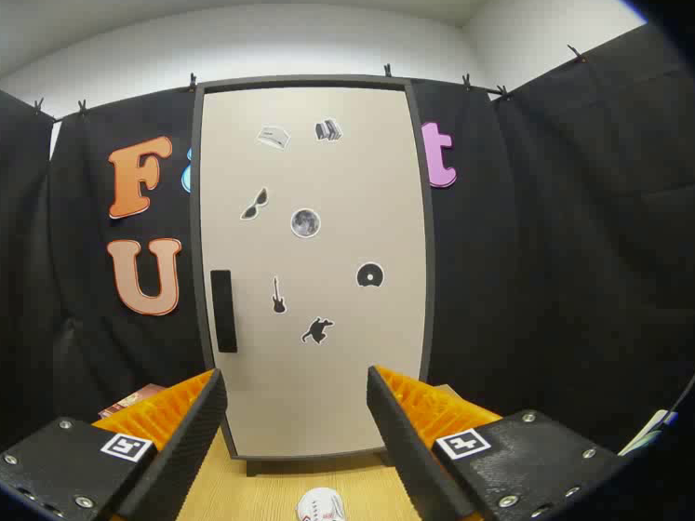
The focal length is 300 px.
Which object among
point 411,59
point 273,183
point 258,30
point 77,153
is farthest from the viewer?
point 411,59

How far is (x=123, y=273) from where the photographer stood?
861 mm

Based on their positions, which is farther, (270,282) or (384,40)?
(384,40)

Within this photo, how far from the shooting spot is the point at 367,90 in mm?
457

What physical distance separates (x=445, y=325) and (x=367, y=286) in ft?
2.525

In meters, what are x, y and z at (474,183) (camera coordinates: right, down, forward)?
(0.513, -0.334, 1.097)

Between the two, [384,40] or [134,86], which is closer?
[134,86]

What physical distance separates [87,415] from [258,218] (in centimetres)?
119.6

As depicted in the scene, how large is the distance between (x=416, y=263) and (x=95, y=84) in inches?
61.51

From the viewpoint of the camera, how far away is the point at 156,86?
35.02 inches

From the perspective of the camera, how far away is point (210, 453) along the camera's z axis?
585 mm

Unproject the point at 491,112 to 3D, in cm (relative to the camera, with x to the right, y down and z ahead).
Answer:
(67.3, -72.7, 109.2)

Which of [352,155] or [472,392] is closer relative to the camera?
[352,155]

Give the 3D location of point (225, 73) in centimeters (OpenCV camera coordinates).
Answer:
(-48.6, -91.9, 99.2)

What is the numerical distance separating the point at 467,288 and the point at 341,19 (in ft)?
5.413

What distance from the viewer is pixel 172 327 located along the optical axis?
903 millimetres

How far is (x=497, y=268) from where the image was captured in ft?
3.697

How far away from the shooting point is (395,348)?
0.503m

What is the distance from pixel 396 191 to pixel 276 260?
0.229 metres

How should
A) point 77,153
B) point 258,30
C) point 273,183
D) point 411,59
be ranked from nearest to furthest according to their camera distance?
point 273,183, point 77,153, point 258,30, point 411,59

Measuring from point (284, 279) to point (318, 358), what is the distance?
0.544 ft

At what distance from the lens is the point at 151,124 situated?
0.822m

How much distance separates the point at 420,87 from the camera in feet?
3.434
